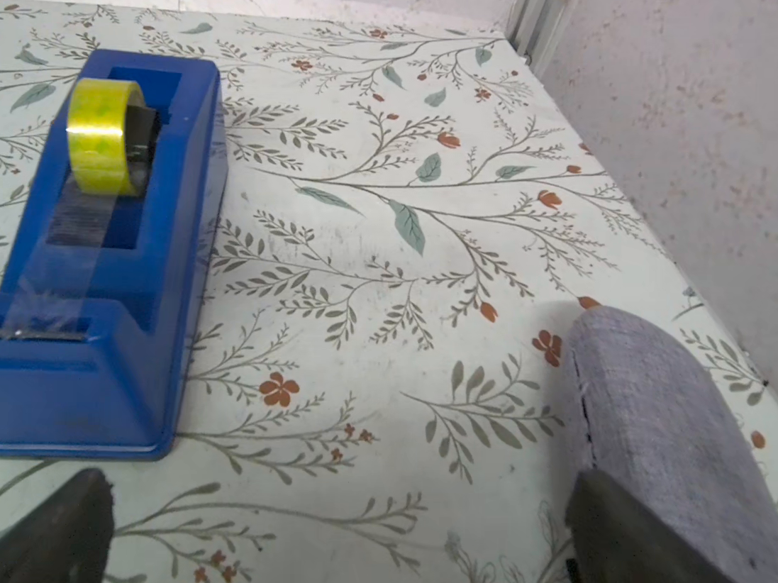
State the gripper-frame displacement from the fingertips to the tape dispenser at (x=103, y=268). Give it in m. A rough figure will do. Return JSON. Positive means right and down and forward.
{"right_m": -0.08, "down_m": -0.01, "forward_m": 0.07}
